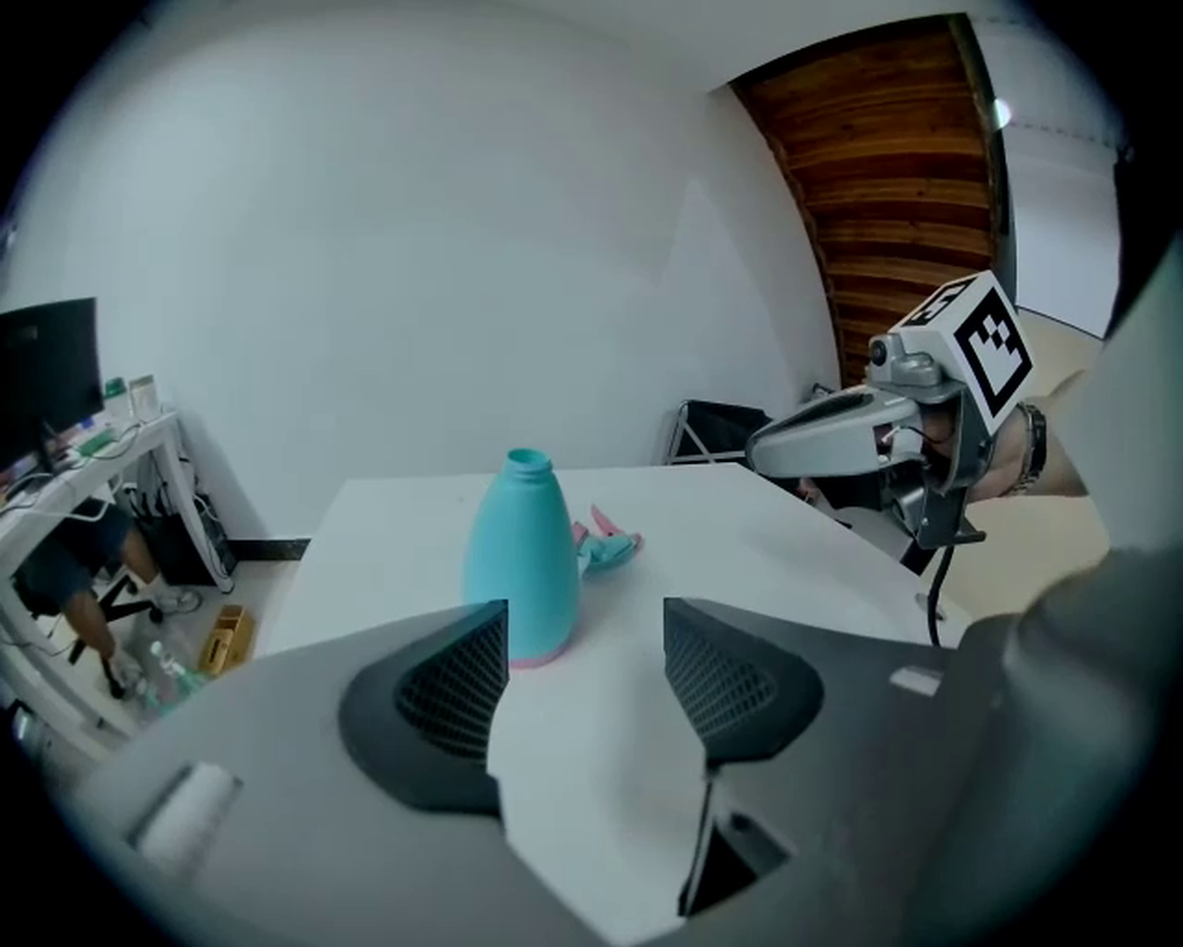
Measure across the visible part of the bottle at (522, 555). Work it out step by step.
Actual size ≈ 6.1 cm
Opposite edges: (466, 555), (575, 555)
Size in pixels = 575 − 466 = 109 px
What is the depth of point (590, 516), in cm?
35.9
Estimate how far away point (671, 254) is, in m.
1.029
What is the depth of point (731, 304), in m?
1.264
